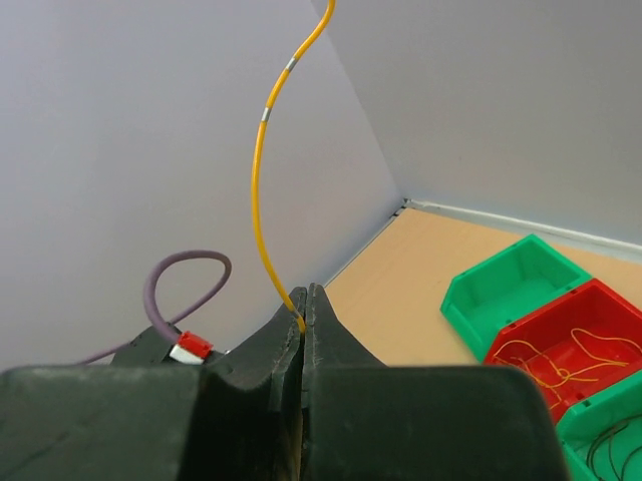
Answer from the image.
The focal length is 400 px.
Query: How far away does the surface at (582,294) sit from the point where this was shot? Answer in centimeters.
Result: 49.2 centimetres
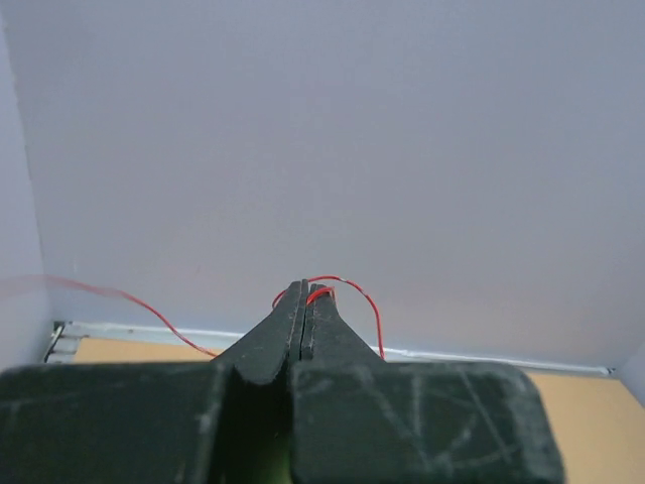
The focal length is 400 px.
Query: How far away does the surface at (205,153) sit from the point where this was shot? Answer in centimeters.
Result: 49.0 centimetres
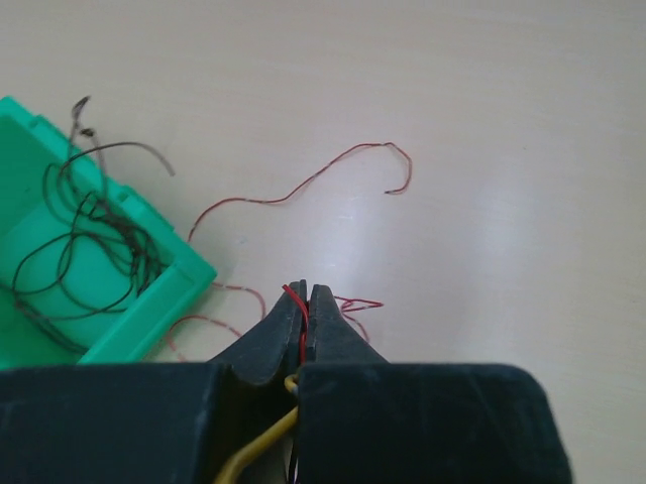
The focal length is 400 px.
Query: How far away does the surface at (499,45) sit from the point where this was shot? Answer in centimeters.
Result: 35.0 centimetres
